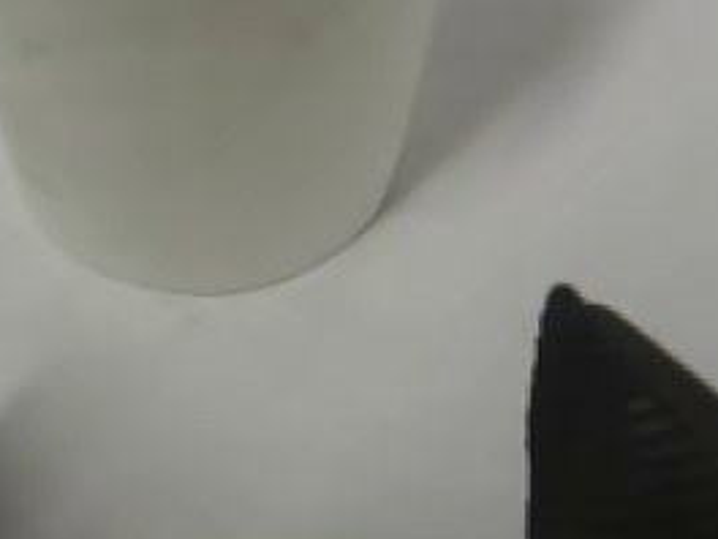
> Along the viewing direction, how far away is the spot at (53, 148)? A rough figure will do.
15 cm
> distance from the cup at (199, 34) to the spot at (488, 513)? A rough figure will do.
6 cm
> How far is the spot at (208, 129) away from the spot at (53, 148)? A rough figure will do.
2 cm
> The spot at (539, 453) and the spot at (150, 221): distance? A rough figure will do.
5 cm
> Which of the spot at (488, 513) and the cup at (199, 34) is at the greater distance from the camera?
The spot at (488, 513)
> Say the depth of the spot at (224, 363). A rough figure will do.
16 cm
